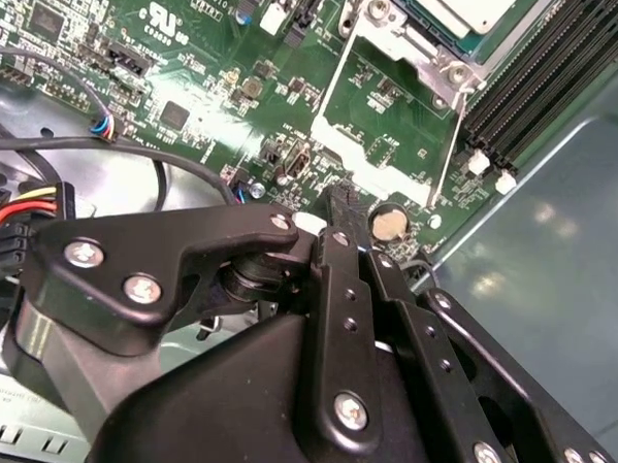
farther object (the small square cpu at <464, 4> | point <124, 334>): the small square cpu at <464, 4>
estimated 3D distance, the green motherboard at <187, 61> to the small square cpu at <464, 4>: 12 cm
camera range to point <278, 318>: 9 cm
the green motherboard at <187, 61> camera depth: 17 cm
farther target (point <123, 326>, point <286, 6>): point <286, 6>
